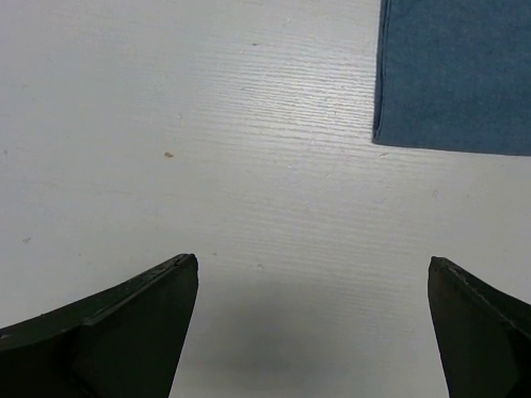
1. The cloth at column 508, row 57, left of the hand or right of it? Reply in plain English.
Right, as far as I can tell.
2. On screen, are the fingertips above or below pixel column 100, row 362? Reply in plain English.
In the photo, the fingertips are above pixel column 100, row 362.
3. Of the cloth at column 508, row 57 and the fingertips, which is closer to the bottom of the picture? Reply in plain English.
The fingertips are nearer the bottom of the picture than the cloth at column 508, row 57.
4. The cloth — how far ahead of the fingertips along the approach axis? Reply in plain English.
0.210 metres ahead.
